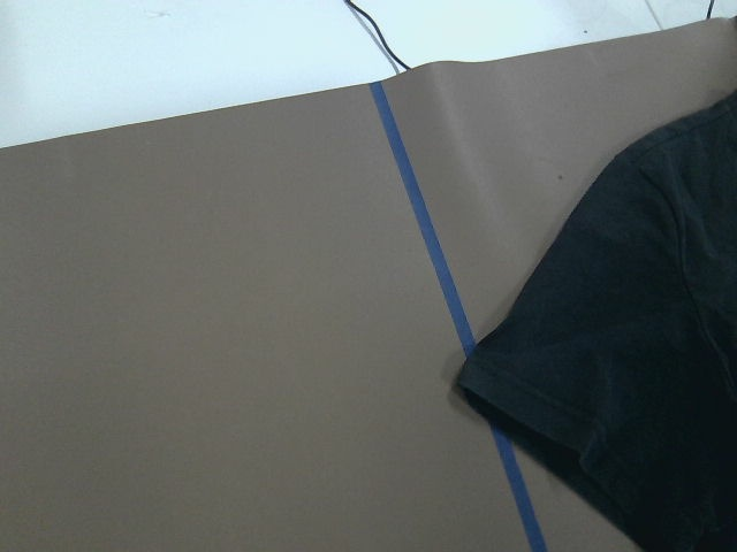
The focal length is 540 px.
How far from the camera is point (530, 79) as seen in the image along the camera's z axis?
452 millimetres

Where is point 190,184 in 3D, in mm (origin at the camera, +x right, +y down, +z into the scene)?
(-127, -68, 382)

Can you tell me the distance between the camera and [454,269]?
389 millimetres

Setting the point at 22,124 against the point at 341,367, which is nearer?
the point at 341,367

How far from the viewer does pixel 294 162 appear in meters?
0.40

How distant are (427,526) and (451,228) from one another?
0.20 metres

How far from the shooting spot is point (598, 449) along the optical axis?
0.36 m

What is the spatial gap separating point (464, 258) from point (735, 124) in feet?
0.92

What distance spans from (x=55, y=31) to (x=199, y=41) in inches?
5.34

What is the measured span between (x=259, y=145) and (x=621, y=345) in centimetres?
30.1

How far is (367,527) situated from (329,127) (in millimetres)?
283

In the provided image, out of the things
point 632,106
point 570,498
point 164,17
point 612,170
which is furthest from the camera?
point 164,17

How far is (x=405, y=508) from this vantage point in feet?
1.09

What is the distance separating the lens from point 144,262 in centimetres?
36.1

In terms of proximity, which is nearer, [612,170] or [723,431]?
[723,431]

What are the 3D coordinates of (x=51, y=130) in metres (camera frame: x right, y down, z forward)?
(-0.285, -0.134, 0.479)

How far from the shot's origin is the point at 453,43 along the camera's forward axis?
58.4cm

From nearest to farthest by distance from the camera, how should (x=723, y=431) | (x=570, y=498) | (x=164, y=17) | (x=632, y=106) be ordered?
(x=570, y=498), (x=723, y=431), (x=632, y=106), (x=164, y=17)

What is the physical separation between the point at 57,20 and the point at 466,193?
439 mm

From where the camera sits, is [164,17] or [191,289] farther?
[164,17]

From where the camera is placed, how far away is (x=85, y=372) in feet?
1.10

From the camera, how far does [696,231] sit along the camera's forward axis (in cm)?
42.1

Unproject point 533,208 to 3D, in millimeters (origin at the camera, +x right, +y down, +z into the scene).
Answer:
(127, -54, 414)
